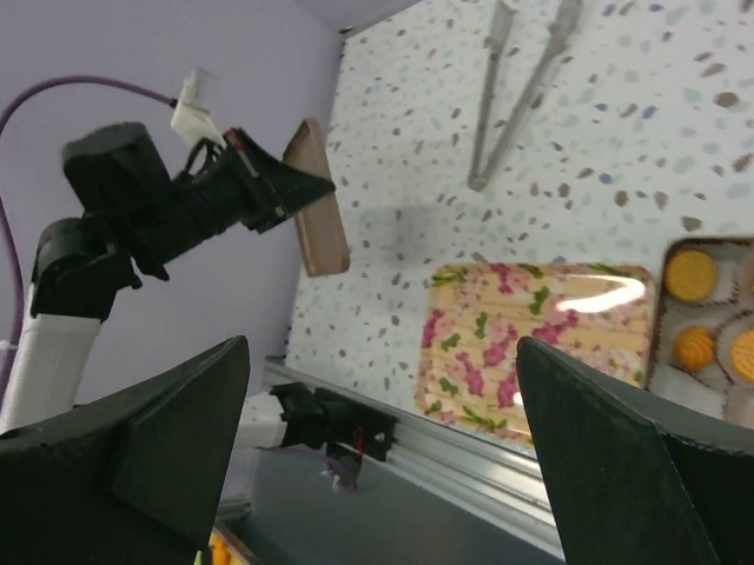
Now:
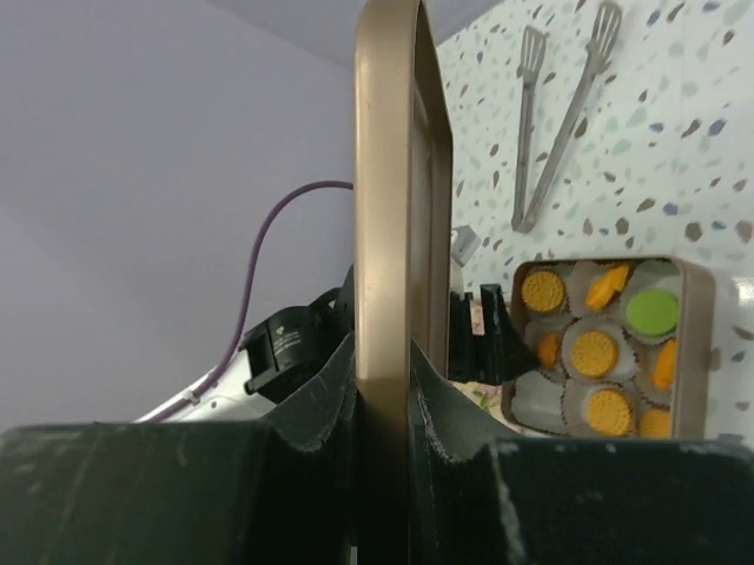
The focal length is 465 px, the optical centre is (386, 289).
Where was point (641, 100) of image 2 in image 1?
[591, 82]
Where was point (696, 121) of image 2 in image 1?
[633, 105]
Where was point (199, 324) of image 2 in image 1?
hidden
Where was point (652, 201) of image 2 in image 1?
[590, 170]
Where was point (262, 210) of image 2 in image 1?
hidden
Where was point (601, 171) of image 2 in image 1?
[550, 141]
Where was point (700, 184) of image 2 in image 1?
[630, 159]
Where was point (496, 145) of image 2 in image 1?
[458, 109]
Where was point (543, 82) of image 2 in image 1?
[507, 55]
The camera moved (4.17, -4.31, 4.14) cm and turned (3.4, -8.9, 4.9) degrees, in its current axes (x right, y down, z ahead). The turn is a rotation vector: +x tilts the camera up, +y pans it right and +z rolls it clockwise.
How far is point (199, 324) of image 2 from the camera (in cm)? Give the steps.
Same point in image 1: hidden, so can't triangulate
Depth ≈ 81.6 cm
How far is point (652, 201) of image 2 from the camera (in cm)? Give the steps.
Same point in image 1: (590, 170)
Lens distortion: small
Without the rotation = (590, 170) rotated by (-3.4, 8.9, -4.9) degrees = (668, 169)
Parallax in y = 169 − 201 = -32 px
Pixels from centre = 169 − 289 = -120 px
Depth = (focal length × move down − pixels from centre × move ahead) / parallax = (465 × (-4.31) − (-120) × 4.14) / (-32) = (-2004.15 − (-496.8)) / (-32) = -1507.35 / (-32) = 47.1 cm
